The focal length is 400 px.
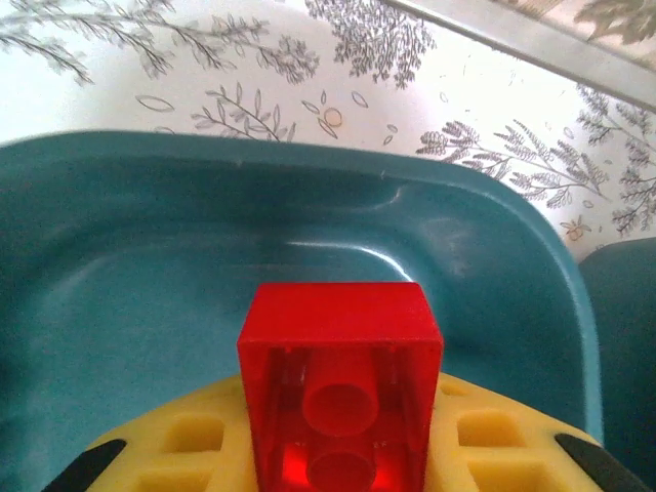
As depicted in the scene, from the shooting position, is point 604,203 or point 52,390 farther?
point 604,203

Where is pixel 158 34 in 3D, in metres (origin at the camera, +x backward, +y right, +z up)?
(-0.139, -0.061, 0.074)

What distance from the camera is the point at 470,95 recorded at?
0.180 m

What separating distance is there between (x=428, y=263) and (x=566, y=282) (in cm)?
4.8

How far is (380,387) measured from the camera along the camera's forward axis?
6.5 centimetres

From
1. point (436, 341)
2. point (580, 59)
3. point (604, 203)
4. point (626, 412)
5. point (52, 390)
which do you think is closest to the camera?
point (436, 341)

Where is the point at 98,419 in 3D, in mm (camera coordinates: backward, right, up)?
(-123, -73, -54)

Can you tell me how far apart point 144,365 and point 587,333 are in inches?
5.23

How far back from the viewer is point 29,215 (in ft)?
0.273

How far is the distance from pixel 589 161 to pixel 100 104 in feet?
0.717

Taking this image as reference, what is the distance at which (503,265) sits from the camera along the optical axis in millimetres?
121

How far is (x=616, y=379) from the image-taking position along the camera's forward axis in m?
0.145

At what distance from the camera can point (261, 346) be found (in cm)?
6.1

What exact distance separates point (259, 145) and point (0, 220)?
5.3 cm

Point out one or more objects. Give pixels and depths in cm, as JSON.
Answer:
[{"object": "red brick", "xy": [340, 374], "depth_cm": 6.2}]

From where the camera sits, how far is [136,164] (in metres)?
0.079

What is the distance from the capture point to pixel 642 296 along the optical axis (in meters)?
0.147

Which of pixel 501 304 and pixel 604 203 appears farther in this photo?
pixel 604 203
